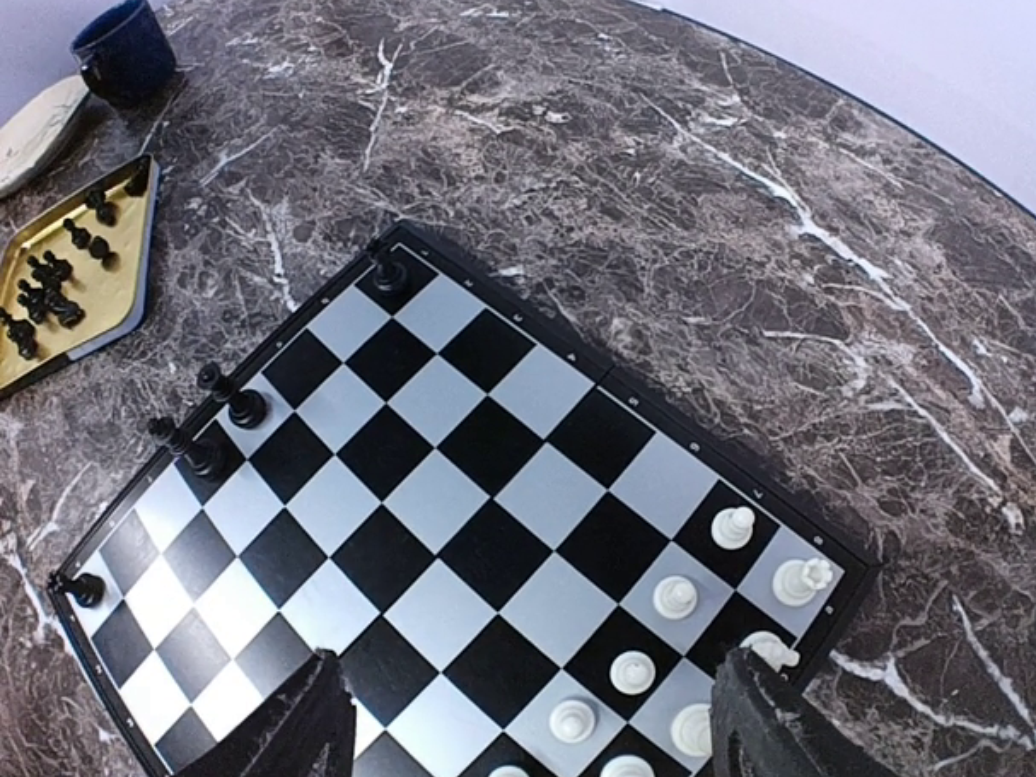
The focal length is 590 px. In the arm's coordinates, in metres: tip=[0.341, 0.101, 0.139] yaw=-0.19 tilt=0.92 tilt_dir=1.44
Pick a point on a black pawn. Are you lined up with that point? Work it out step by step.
Black pawn: pixel (248, 410)
Going straight down, the gripper lands at: (555, 674)
Gap right in the image ≈ -0.137 m
Gap up in the image ≈ 0.106 m
Image right, in the arm's axes = (cos(yaw), sin(yaw)) = (cos(-0.19), sin(-0.19)) = (0.982, -0.189)
Image up, in the arm's axes = (-sin(yaw), cos(yaw)) = (0.189, 0.982)
Move = gap right · image right + gap up · image up = -0.137 · (0.982, -0.189) + 0.106 · (0.189, 0.982) = (-0.115, 0.130) m
Target = tip + move = (0.341, 0.101) + (-0.115, 0.130) = (0.226, 0.231) m
Length of the move = √((-0.115)² + 0.130²) = 0.174 m
Lined up (within 0.02 m)? 0.174 ≥ 0.02, so no
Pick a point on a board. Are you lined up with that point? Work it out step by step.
Board: pixel (461, 504)
Going straight down, the gripper lands at: (555, 674)
Gap right in the image ≈ -0.036 m
Gap up in the image ≈ 0.065 m
Image right, in the arm's axes = (cos(yaw), sin(yaw)) = (cos(-0.19), sin(-0.19)) = (0.982, -0.189)
Image up, in the arm's axes = (-sin(yaw), cos(yaw)) = (0.189, 0.982)
Move = gap right · image right + gap up · image up = -0.036 · (0.982, -0.189) + 0.065 · (0.189, 0.982) = (-0.023, 0.071) m
Target = tip + move = (0.341, 0.101) + (-0.023, 0.071) = (0.318, 0.172) m
Length of the move = √((-0.023)² + 0.071²) = 0.075 m
Lined up (within 0.02 m)? 0.075 ≥ 0.02, so no
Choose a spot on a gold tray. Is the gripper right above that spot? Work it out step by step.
Gold tray: pixel (111, 292)
Going straight down, the gripper lands at: (555, 674)
Gap right in the image ≈ -0.296 m
Gap up in the image ≈ 0.208 m
Image right, in the arm's axes = (cos(yaw), sin(yaw)) = (cos(-0.19), sin(-0.19)) = (0.982, -0.189)
Image up, in the arm's axes = (-sin(yaw), cos(yaw)) = (0.189, 0.982)
Move = gap right · image right + gap up · image up = -0.296 · (0.982, -0.189) + 0.208 · (0.189, 0.982) = (-0.251, 0.260) m
Target = tip + move = (0.341, 0.101) + (-0.251, 0.260) = (0.090, 0.361) m
Length of the move = √((-0.251)² + 0.260²) = 0.361 m
Lined up (within 0.02 m)? 0.361 ≥ 0.02, so no
